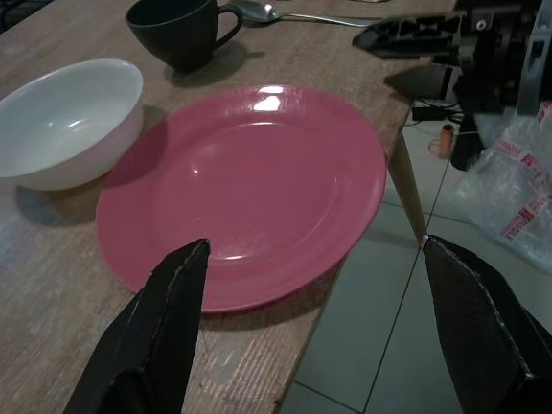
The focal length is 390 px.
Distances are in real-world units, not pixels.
Measured point to point, point (164, 274) and point (239, 134) are 277 mm apart.
Relative to the camera, point (198, 258) sits at a depth of 97 mm.
Measured from the camera, point (260, 243) is 264 mm away.
The depth of point (239, 134) is 351 mm.
Point (535, 28) and point (123, 270) sit about 311 mm from each other.
In terms of distance to the camera, between point (362, 390) and point (123, 270) the larger belongs to point (362, 390).
